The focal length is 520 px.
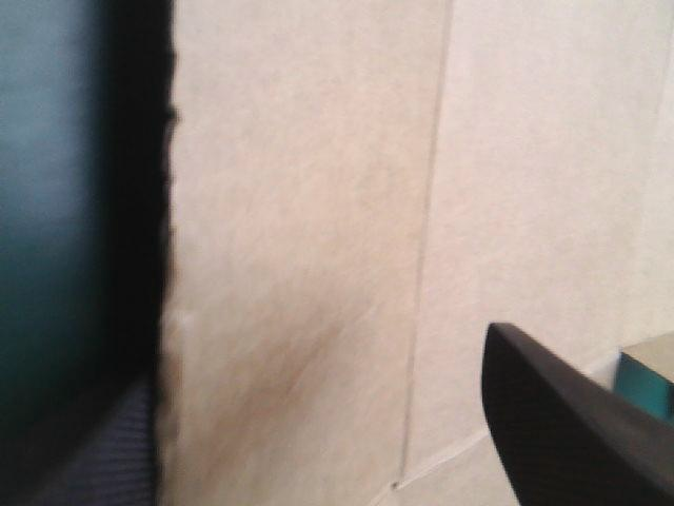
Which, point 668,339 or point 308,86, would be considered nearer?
point 308,86

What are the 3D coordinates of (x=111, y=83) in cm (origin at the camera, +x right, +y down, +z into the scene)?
(-4.2, -2.7, 9.8)

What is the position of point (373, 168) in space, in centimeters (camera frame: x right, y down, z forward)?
(1.2, -1.7, 14.8)

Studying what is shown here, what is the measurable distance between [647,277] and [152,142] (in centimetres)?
29.7

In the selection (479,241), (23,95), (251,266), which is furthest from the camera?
(479,241)

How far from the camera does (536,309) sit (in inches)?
9.02

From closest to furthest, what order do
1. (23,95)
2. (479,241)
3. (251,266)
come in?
(23,95) < (251,266) < (479,241)

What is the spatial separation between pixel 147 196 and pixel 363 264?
0.223 ft

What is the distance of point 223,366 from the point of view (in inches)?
4.94

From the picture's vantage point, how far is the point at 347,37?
0.13 m

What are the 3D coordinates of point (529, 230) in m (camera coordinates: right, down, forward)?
(0.080, 0.001, 0.212)

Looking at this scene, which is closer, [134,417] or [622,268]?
[134,417]

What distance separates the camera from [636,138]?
10.11 inches

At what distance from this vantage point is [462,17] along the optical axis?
0.527 feet

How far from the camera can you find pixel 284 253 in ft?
0.43

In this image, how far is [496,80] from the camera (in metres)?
0.18

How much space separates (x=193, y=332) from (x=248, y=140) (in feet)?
0.15

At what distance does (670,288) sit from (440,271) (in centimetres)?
23.0

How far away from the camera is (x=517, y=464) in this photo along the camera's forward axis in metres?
0.10

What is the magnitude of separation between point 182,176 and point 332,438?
9.4 cm

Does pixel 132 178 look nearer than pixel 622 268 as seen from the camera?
Yes

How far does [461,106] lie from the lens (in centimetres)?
16.9

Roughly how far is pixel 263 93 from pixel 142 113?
0.03 meters
